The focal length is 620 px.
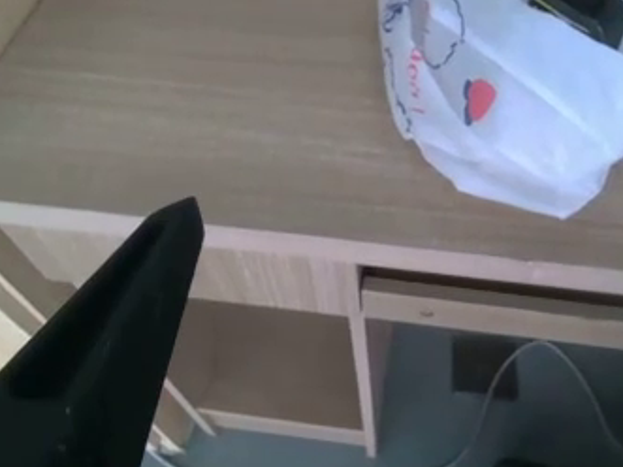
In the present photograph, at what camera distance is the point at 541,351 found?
1053 millimetres

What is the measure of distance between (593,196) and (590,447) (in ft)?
2.362

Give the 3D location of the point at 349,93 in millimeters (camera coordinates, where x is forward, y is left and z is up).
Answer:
(478, -30, 107)

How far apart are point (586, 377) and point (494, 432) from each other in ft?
0.619

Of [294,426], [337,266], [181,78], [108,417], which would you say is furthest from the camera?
[294,426]

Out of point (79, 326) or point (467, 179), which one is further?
point (467, 179)

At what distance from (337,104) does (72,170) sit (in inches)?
7.66

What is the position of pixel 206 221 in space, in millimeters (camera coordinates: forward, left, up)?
(421, 68, 8)

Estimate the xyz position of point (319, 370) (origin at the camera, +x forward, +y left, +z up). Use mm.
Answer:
(957, -14, -210)

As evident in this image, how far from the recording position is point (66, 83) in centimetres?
50.9

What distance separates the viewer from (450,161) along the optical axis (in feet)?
1.296

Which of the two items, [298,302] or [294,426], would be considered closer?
[298,302]

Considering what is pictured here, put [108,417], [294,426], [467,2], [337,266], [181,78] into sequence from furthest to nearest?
1. [294,426]
2. [181,78]
3. [337,266]
4. [467,2]
5. [108,417]

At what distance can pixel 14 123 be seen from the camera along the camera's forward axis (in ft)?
1.603

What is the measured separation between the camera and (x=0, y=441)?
0.079 meters

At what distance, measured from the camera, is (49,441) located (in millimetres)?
79

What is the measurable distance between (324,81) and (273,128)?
61 mm

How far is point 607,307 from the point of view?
1.465 feet

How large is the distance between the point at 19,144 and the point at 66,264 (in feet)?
0.361

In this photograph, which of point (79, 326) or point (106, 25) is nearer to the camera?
point (79, 326)

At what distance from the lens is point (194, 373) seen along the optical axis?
3.010 ft

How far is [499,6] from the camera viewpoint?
13.98 inches

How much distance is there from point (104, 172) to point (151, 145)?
3.7 cm
